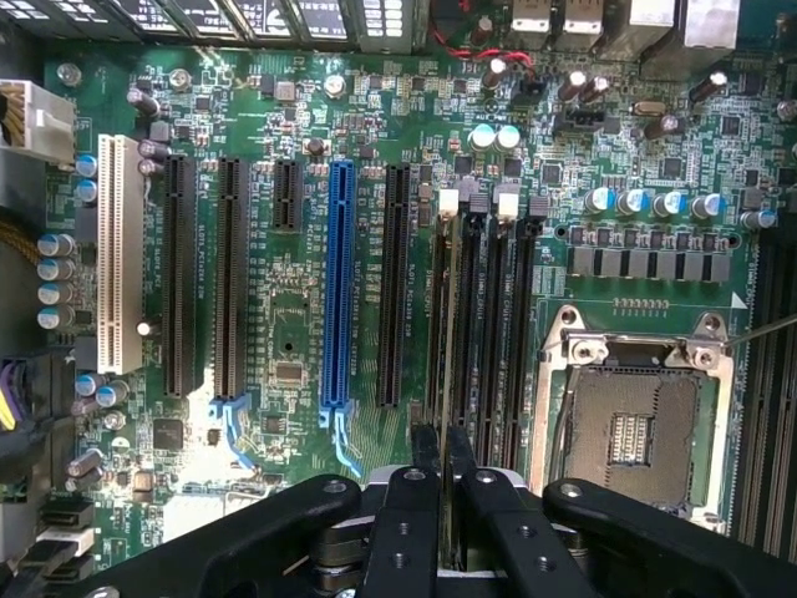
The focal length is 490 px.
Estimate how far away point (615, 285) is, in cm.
18.6
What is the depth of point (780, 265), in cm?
18.3
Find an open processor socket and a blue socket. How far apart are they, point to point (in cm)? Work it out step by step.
Open processor socket: at (636, 422), depth: about 18.9 cm
Blue socket: at (338, 288), depth: about 17.8 cm
Difference across the image: about 12.6 cm
Depth difference = 18.9 - 17.8 = 1.1 cm
Distance = sqrt(difference across the image^2 + depth difference^2) = sqrt(12.6^2 + 1.1^2) = 12.6 cm
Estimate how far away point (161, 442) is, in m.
0.191
